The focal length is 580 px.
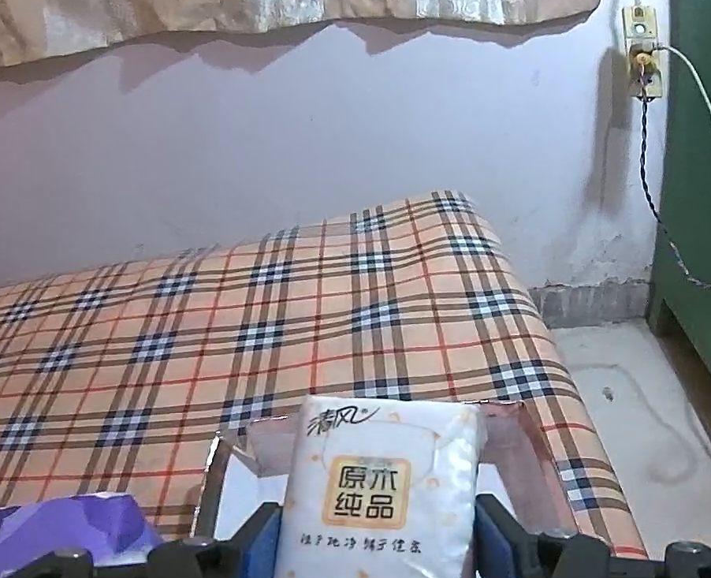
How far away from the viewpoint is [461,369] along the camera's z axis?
0.42 meters

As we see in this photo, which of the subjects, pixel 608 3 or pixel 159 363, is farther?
pixel 608 3

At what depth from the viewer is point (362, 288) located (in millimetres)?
535

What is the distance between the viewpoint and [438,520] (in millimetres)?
121

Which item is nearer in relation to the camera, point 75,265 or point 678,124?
point 678,124

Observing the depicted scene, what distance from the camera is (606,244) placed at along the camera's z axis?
1.11 meters

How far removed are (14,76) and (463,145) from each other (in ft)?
2.86

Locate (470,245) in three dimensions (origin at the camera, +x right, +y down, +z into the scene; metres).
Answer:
(0.111, -0.043, 0.567)

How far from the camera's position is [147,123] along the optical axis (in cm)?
101.5

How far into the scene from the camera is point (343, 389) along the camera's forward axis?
413mm

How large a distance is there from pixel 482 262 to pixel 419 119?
21.63 inches

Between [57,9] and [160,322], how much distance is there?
74.4 cm

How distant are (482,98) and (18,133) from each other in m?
0.89

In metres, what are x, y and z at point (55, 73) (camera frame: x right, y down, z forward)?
(-0.562, -0.424, 0.958)

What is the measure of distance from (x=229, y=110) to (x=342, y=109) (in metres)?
0.20

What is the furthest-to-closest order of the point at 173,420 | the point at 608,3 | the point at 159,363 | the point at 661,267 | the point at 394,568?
the point at 661,267 > the point at 608,3 > the point at 159,363 > the point at 173,420 > the point at 394,568

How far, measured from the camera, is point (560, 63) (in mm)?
950

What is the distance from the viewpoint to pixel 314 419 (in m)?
0.14

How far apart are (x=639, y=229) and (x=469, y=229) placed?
678 mm

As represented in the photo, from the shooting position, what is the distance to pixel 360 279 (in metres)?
0.55

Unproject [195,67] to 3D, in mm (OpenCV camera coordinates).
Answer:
(-283, -399, 968)

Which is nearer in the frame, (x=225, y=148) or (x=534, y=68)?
(x=534, y=68)

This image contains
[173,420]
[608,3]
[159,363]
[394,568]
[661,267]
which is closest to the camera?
[394,568]
